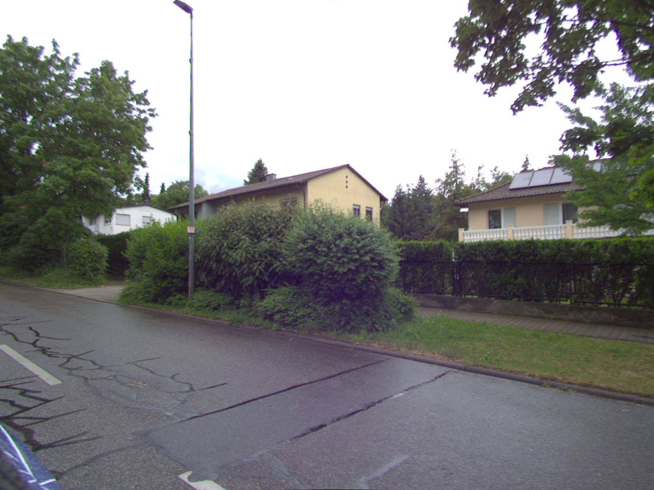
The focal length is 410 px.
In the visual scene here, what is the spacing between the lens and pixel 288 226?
1075 centimetres

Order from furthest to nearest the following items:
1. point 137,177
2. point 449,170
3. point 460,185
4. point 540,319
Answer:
point 449,170, point 460,185, point 137,177, point 540,319

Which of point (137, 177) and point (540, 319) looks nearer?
point (540, 319)

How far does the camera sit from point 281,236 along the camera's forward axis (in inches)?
400

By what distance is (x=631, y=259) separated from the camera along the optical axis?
28.1ft

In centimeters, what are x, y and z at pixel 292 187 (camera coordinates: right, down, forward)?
(-284, -458, 3358)

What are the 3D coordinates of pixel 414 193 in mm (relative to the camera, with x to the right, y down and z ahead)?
(14838, -8468, 68694)

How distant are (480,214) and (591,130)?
69.1 ft

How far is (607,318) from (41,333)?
11.7 m

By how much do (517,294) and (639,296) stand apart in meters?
2.45

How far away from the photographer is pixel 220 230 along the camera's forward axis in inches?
457

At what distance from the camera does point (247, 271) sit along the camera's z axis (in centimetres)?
971

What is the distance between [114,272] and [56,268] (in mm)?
3001

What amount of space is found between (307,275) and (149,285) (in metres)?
5.88

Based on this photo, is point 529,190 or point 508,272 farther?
point 529,190

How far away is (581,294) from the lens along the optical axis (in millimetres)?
9326

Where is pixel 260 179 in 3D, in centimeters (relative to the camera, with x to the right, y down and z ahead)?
(-990, -958, 6128)

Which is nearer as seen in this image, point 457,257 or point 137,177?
point 457,257

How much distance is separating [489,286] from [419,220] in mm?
54610

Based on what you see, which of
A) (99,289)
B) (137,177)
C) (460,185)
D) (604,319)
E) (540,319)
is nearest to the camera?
(604,319)

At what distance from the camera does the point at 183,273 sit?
12.1 m

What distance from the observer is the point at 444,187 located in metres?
36.5

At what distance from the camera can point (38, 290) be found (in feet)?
63.3
